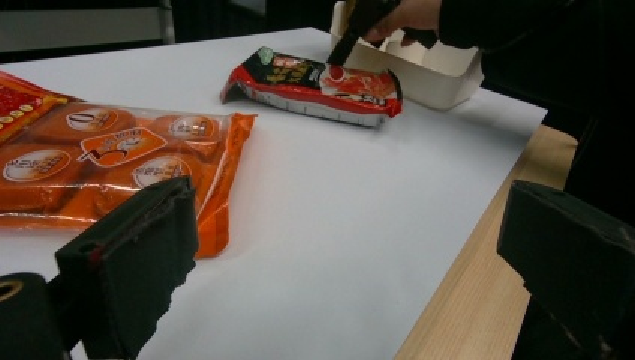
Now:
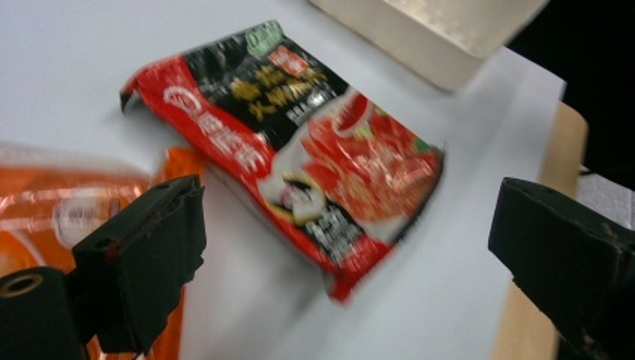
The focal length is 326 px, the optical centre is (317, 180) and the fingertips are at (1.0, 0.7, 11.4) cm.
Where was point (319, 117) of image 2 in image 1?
[323, 77]
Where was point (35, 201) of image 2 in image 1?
[158, 125]
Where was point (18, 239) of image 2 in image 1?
[151, 133]
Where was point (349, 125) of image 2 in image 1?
[340, 77]
